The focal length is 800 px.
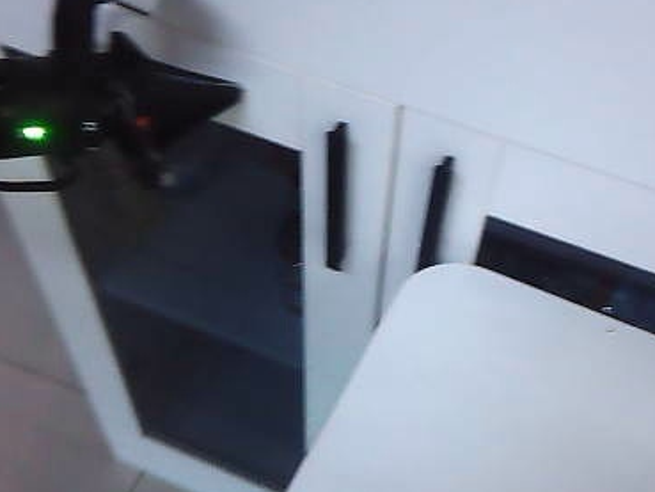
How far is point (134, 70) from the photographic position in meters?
0.490

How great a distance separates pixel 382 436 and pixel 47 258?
1.804 ft

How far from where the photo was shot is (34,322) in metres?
1.513

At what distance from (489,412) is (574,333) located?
0.090 meters

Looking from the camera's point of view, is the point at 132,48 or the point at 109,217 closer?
the point at 132,48

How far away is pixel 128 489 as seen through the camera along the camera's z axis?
4.325ft

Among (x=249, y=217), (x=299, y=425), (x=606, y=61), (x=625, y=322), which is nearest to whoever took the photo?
(x=606, y=61)

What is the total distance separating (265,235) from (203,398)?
1.285ft

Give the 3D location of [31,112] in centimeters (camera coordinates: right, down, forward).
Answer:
(-15.6, -7.1, 44.5)

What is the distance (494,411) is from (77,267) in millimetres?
554

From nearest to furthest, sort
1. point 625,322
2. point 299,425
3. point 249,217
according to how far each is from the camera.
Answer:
point 625,322 < point 249,217 < point 299,425

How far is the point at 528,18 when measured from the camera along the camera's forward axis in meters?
0.414

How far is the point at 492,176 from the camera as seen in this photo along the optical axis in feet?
1.679

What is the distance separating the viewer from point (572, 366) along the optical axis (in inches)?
20.84

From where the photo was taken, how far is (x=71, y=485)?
1323 mm

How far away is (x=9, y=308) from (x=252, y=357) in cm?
74.1

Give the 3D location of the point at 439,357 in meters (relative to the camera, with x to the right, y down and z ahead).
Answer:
(0.074, 0.074, 0.532)

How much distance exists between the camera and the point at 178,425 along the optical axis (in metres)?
1.235

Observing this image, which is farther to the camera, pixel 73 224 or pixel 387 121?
pixel 73 224

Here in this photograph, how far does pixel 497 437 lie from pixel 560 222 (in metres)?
0.143

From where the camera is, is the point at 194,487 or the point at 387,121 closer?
the point at 387,121

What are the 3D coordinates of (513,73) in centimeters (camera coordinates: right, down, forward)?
(10.4, -9.7, 44.4)

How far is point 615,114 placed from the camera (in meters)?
0.432
